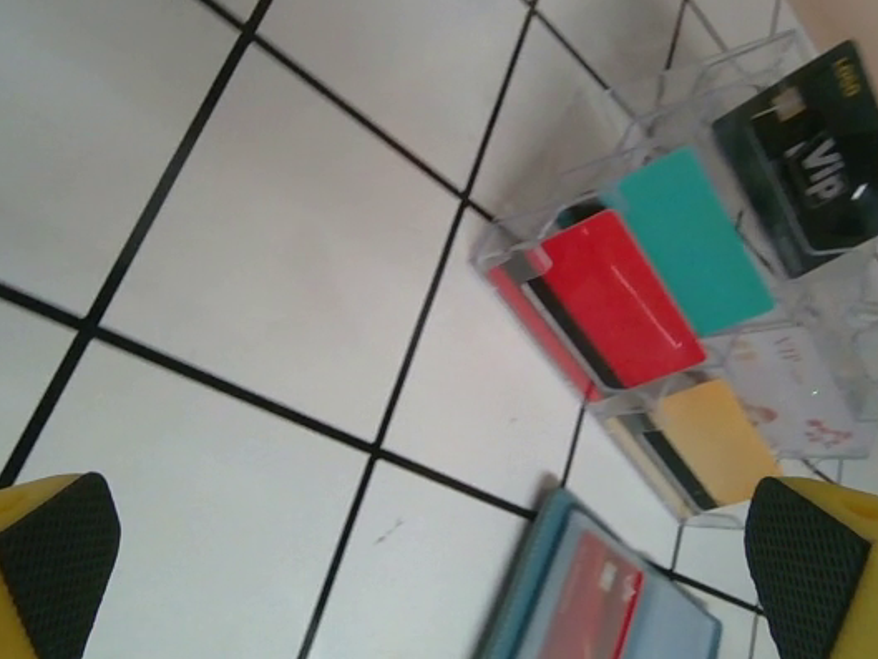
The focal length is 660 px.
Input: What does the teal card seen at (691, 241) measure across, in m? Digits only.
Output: 0.032
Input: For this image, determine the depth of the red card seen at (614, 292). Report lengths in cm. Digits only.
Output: 25.1
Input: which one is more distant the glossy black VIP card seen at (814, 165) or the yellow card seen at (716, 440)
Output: yellow card
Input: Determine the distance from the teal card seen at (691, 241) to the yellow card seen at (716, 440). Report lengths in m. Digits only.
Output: 0.104
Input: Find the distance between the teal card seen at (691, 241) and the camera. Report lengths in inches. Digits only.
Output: 9.7
